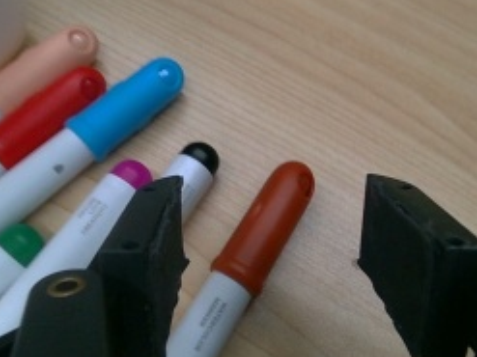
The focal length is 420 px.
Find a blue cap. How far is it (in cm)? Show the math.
Position in the image: (120, 112)
Edge pixels: (83, 141), (180, 68)
Size in pixels = √((180 - 83)² + (141 - 68)²) = 121 px
Real size ≈ 4.4 cm
Depth = focal length × real size / size in pixels = 420 × 4.4 / 121 = 15.3 cm
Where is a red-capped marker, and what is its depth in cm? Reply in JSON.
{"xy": [29, 124], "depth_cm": 13.9}
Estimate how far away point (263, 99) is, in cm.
17.0
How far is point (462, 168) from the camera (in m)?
0.162
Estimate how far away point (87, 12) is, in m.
0.183
